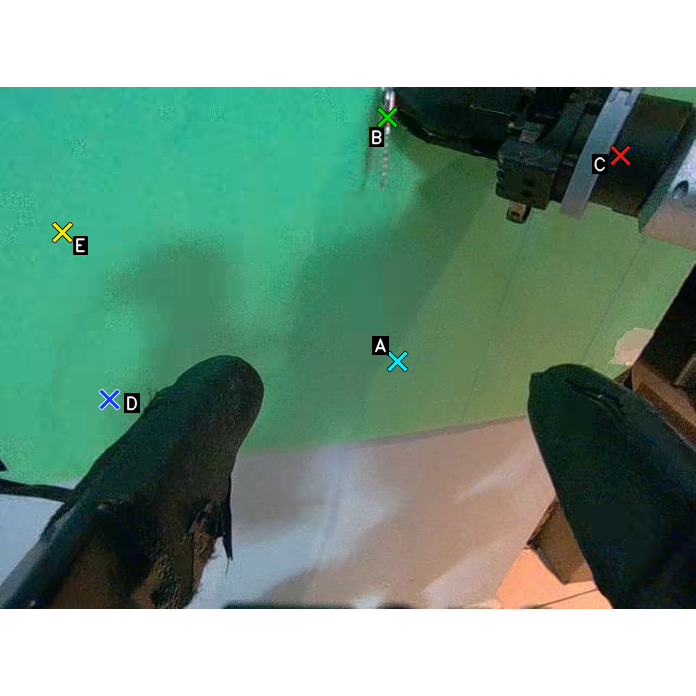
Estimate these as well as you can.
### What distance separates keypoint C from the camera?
6.7 inches

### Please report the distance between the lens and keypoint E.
8.7 inches

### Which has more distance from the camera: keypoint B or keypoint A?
keypoint A

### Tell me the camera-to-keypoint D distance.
11.0 inches

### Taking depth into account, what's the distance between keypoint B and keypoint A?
6.8 inches

